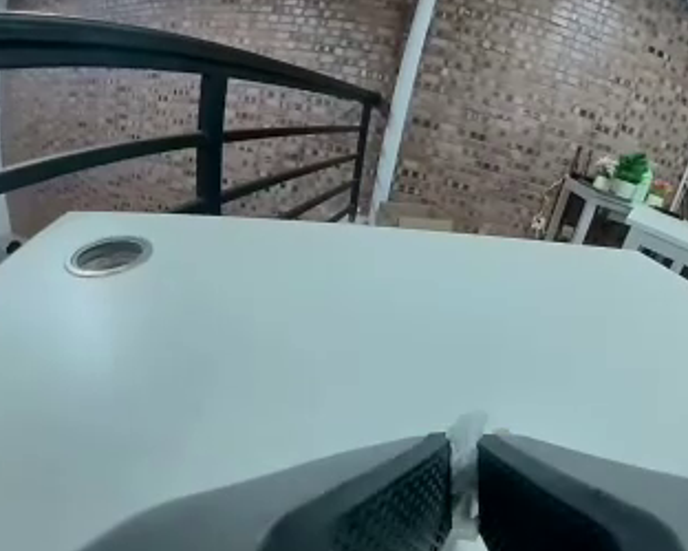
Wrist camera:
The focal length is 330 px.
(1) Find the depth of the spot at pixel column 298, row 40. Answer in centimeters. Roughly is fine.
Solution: 247
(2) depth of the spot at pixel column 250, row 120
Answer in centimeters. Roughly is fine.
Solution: 281
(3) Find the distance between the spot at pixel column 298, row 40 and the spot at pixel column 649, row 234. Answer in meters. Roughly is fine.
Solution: 2.80
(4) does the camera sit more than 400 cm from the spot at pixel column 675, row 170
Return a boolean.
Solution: false
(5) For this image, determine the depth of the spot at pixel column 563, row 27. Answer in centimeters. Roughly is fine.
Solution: 168
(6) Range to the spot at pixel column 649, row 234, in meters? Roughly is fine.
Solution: 0.83
